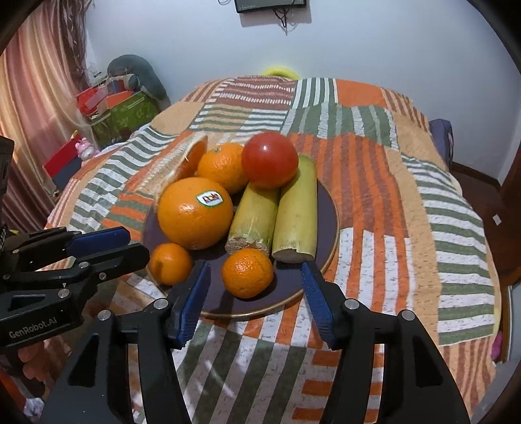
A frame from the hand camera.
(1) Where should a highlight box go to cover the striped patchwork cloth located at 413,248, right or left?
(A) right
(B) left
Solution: (A) right
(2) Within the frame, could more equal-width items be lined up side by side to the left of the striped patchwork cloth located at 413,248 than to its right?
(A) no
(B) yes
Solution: (B) yes
